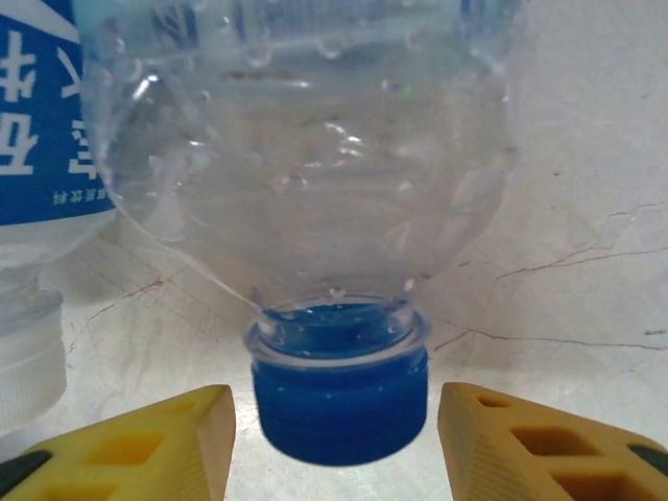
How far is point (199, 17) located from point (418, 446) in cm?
12.0

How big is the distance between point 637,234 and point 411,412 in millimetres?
66

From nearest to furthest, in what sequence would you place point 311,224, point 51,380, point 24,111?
point 24,111 < point 51,380 < point 311,224

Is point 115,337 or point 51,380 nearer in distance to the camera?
point 51,380

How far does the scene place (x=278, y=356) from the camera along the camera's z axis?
0.078 metres

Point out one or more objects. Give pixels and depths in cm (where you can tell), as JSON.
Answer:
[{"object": "bench", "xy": [585, 209], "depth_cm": 9.3}, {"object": "clear bottle", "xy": [304, 157]}]

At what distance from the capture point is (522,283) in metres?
0.098

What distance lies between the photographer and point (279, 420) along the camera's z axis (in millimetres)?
77

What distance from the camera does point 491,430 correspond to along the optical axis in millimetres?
68

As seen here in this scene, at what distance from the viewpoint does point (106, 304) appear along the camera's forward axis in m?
0.114

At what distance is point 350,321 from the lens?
8.0 centimetres

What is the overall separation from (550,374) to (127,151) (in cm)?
11.8

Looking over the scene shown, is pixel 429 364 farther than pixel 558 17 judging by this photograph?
Yes

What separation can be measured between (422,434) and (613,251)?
0.066 metres

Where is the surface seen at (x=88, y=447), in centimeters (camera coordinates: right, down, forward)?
(-3.8, 3.1, 6.5)

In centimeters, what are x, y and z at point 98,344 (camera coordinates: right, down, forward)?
(-6.6, 2.7, 11.7)

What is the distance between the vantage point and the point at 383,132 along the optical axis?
94mm

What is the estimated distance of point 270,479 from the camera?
120 mm
